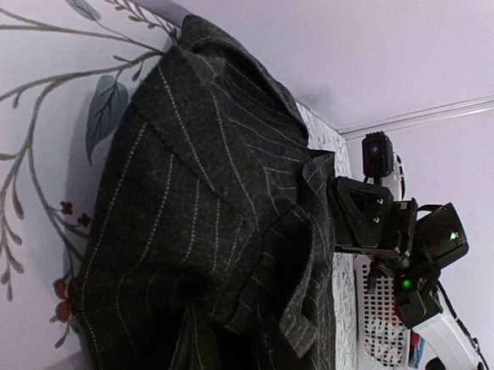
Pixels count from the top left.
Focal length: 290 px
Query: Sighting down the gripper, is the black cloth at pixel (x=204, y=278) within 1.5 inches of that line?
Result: Yes.
